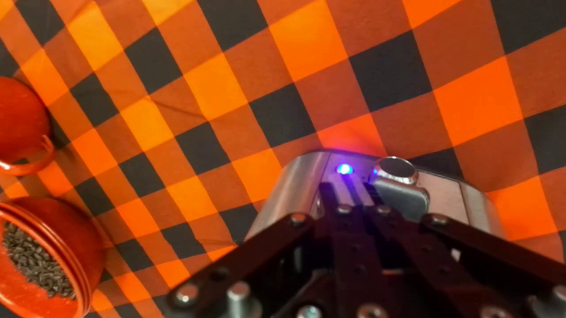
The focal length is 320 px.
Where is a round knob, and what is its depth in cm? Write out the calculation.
Location: (394, 168)
Edges: (375, 165), (417, 173)
Size in pixels = √((417 - 375)² + (173 - 165)²) = 43 px
Actual size ≈ 2.3 cm
Depth = focal length · actual size / size in pixels = 320 · 2.3 / 43 = 17.1 cm
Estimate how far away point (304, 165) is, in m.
0.22
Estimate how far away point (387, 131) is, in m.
0.22
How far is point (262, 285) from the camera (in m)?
0.10
